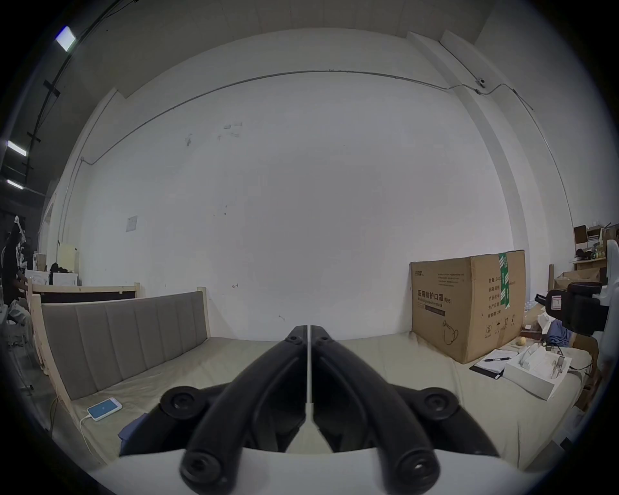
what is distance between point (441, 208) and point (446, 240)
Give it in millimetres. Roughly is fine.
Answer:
269 mm
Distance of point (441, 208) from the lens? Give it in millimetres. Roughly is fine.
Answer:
1209 mm
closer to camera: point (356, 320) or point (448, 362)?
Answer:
Point (448, 362)
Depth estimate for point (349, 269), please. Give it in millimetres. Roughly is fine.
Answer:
1204 mm
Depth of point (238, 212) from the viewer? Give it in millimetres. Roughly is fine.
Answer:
1296 mm
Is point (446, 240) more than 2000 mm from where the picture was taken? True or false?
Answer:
False
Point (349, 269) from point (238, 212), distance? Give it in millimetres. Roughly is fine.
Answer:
910 mm
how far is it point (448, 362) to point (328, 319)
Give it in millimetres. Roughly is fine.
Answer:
792 mm
